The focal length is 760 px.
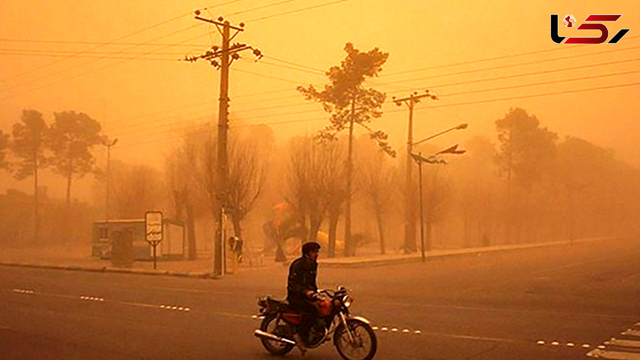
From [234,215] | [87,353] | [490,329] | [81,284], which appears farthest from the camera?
[234,215]

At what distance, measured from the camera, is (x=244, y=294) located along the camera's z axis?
22984 millimetres

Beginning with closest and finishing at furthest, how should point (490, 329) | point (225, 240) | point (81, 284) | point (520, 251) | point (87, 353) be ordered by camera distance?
1. point (87, 353)
2. point (490, 329)
3. point (81, 284)
4. point (225, 240)
5. point (520, 251)

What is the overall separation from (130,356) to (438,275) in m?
21.9

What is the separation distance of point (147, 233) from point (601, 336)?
27.1 metres

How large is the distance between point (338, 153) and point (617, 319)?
143 feet

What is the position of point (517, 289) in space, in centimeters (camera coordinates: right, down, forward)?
(620, 344, 2394)

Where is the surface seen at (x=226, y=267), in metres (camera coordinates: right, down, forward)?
(-4.51, 4.24, 36.84)

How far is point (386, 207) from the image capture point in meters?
75.7

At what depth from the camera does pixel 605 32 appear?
41125mm

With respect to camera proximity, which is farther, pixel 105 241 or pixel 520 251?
pixel 520 251

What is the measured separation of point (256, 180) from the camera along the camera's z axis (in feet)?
201

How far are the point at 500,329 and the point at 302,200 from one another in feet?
119

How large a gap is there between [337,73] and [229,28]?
78.0 feet

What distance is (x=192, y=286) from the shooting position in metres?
27.0

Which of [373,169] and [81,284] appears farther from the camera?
[373,169]

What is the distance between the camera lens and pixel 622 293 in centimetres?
2247

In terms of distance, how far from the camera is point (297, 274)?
1112 cm

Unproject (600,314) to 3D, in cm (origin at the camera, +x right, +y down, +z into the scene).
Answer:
(613, 295, 1662)

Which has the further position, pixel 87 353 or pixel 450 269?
pixel 450 269

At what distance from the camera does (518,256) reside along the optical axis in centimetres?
5191

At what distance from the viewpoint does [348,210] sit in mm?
52875

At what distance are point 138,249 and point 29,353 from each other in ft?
122
